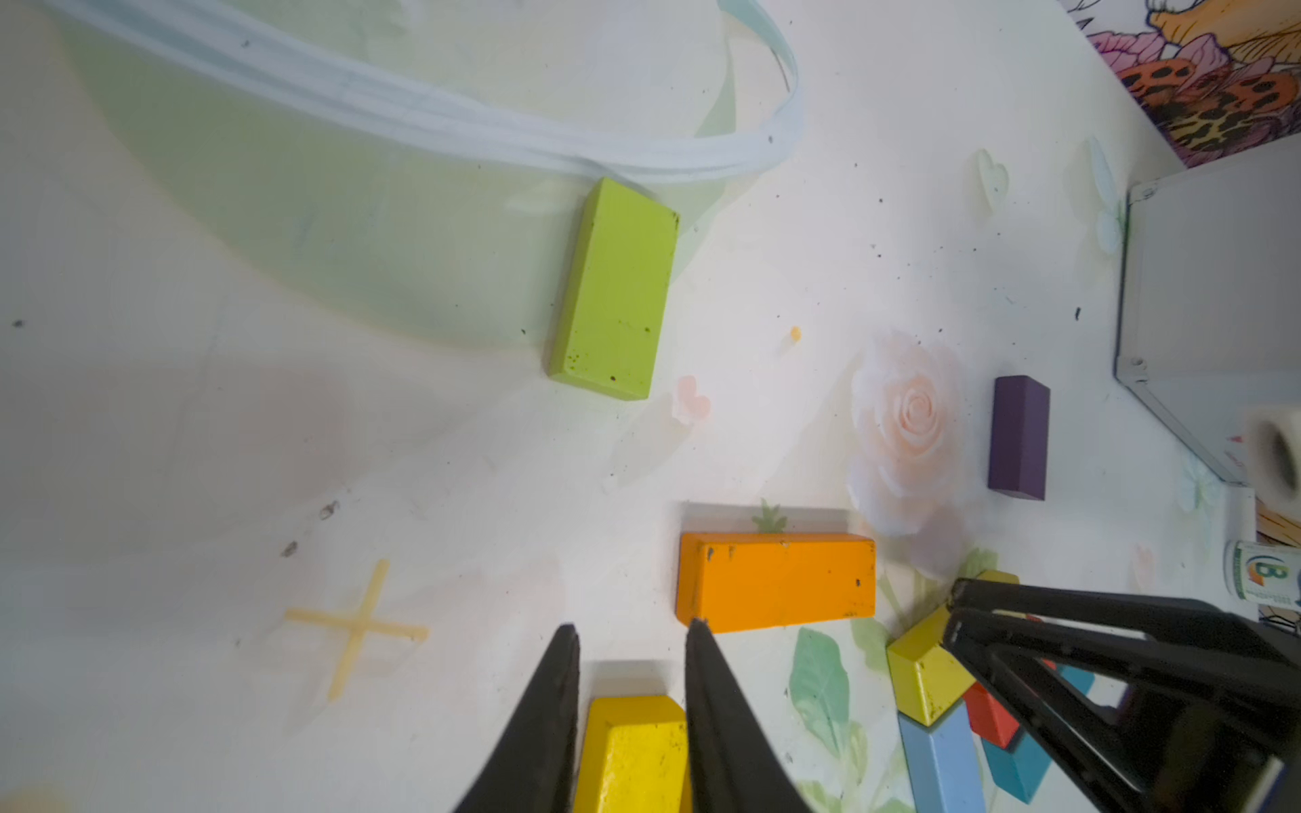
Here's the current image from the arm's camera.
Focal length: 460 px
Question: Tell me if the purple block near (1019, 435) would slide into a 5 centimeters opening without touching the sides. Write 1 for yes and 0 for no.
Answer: 1

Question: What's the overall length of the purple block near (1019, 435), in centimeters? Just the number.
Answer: 6.3

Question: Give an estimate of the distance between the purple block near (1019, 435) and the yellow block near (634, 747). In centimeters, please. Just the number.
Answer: 24.6

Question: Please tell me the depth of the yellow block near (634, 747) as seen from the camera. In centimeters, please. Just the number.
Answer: 13.6

